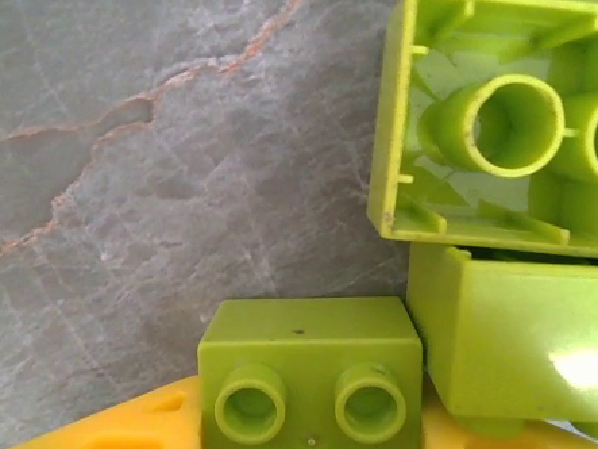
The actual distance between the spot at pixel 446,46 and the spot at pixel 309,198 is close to 1.3in.
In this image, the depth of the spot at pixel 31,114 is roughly 3.5in.
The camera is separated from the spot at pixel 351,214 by 3.6in.
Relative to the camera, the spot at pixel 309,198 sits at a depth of 3.6in.
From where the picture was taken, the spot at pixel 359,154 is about 3.5in away.
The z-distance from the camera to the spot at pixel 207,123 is 3.5in.
